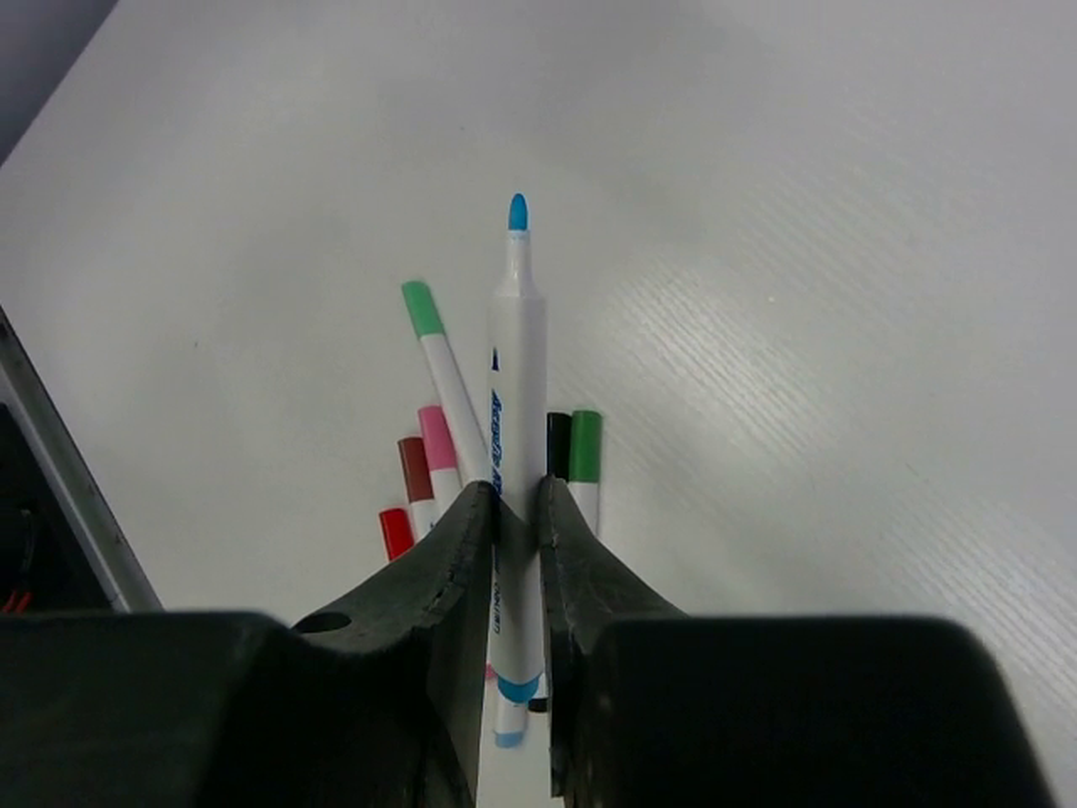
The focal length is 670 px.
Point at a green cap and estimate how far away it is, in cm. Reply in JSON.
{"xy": [584, 458], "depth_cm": 27.5}
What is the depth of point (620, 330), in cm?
28.3
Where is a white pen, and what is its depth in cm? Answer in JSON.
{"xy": [517, 307], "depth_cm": 13.7}
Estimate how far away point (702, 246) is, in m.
0.275
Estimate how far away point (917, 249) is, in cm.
24.5
